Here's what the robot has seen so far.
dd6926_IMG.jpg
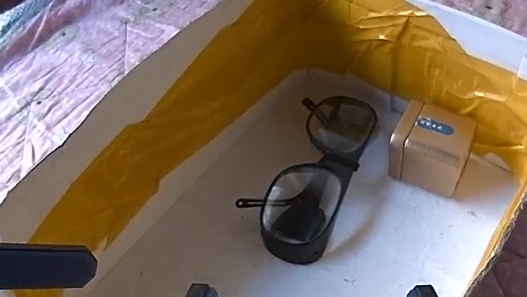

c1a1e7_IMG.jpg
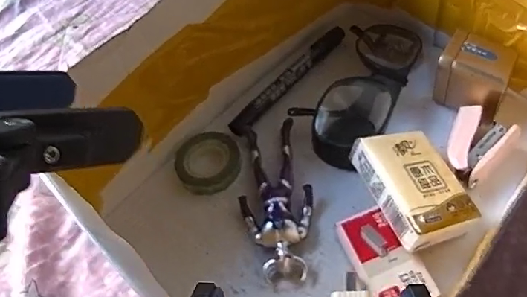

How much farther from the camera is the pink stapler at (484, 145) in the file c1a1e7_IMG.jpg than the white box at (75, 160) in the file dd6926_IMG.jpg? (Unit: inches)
1.6 inches
